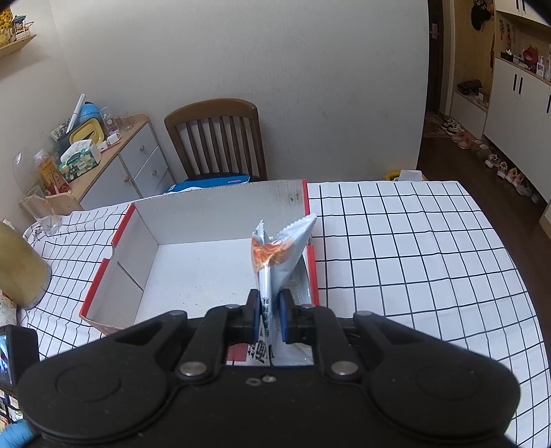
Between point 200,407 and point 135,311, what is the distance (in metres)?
0.37

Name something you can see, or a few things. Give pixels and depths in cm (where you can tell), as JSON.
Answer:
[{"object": "box", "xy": [206, 214], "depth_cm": 38.2}, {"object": "tall golden cylinder", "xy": [17, 265]}, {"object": "wooden chair", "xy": [214, 137], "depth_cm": 107.2}, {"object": "cluttered cabinet", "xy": [137, 161], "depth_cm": 92.3}, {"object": "silver-blue snack packet", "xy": [275, 251], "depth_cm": 13.1}]

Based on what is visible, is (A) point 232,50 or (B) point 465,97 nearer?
(A) point 232,50

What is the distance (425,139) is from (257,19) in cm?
191.1

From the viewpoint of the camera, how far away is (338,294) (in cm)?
32.8

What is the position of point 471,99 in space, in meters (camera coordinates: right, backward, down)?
(1.944, -1.636, -1.305)

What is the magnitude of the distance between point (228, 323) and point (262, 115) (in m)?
1.07

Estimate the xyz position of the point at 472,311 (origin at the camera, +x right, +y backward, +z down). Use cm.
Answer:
(28.1, -26.2, 10.7)

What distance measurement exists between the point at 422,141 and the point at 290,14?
1793 mm

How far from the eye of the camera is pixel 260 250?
134 mm

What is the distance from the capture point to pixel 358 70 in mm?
835

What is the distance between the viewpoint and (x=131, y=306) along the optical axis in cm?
33.8

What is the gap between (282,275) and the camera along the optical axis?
0.13m

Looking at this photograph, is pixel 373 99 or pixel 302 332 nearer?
pixel 302 332

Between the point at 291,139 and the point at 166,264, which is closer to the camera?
the point at 166,264

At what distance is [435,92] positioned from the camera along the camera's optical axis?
2.08 m

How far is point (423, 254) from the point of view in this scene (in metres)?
0.34

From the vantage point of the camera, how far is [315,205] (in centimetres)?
45.1
